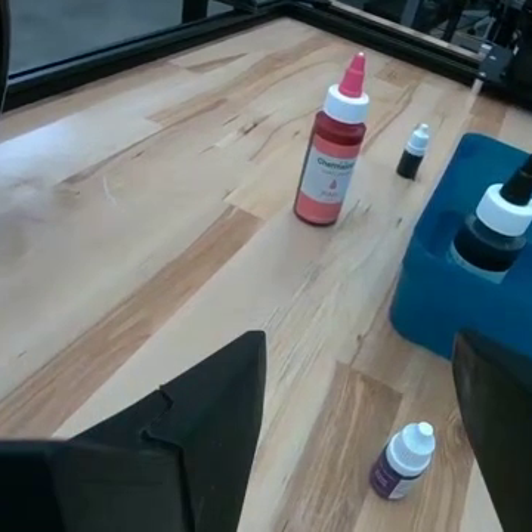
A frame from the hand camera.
Prompt: If someone blew on the small bottle at pixel (x=402, y=463) from the side facing the middle of the photo, which way would it drift in the image, right or left?
Response: Right.

Prompt: For the small bottle at pixel (x=402, y=463) to come late in a sideways sweep across the picture, which side should the sweep start on, right or left?
Response: Left.

